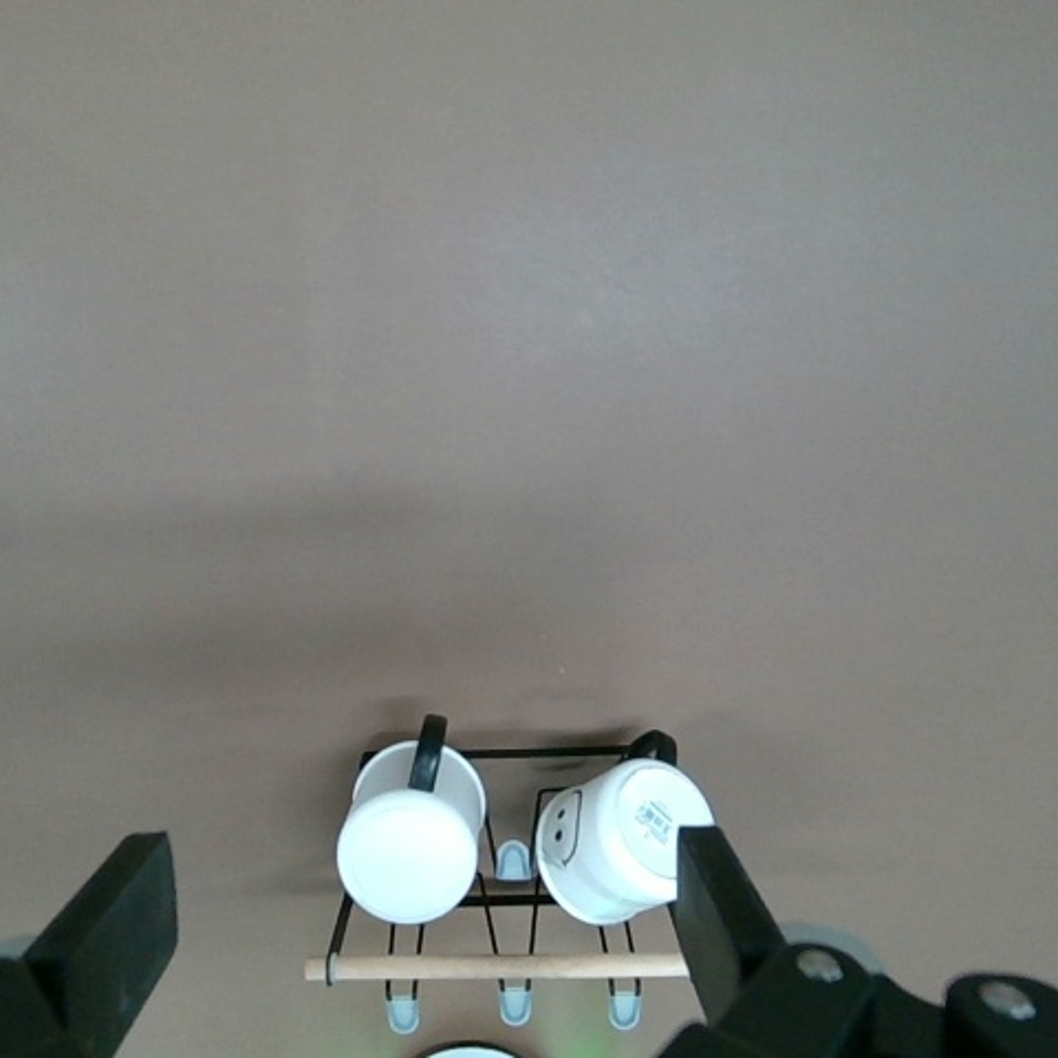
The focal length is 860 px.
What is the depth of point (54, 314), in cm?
60.8
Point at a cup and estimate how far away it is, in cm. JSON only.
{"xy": [406, 849], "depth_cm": 51.1}
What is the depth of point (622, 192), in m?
0.587
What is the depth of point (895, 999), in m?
0.104
